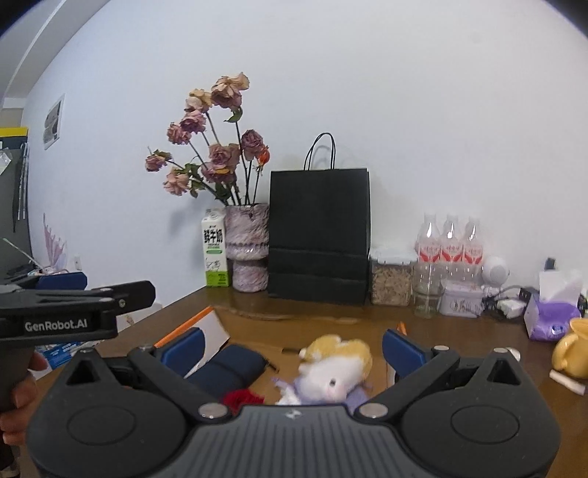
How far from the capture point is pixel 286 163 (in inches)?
30.17

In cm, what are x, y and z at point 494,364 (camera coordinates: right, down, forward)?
(6.6, 3.2, 6.8)

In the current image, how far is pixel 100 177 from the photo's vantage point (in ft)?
3.541

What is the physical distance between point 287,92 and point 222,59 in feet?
1.032

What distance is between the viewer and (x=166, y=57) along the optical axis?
807mm

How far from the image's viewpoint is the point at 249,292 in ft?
2.544

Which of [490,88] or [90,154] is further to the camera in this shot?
[90,154]

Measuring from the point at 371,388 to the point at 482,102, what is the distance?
772mm

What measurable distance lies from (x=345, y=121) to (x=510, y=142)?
1.605ft

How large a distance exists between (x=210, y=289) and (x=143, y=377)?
0.762 meters

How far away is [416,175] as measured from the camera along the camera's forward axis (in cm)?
65.3

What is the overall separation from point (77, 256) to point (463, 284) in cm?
193.0

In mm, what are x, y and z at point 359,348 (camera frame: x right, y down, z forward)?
(89, 113, 357)

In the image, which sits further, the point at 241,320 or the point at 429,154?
the point at 429,154

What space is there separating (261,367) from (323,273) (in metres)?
0.341

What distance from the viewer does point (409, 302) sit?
64.5 centimetres

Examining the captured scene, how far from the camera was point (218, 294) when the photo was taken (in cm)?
76.4

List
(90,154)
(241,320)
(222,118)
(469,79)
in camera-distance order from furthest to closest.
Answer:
(90,154)
(222,118)
(469,79)
(241,320)

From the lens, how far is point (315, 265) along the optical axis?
2.258 feet

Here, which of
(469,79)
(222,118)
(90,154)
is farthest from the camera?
(90,154)

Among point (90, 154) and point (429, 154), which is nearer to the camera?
point (429, 154)

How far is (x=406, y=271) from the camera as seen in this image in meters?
0.618

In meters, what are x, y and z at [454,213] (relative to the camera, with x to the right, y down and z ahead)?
(0.429, -0.142, 0.639)
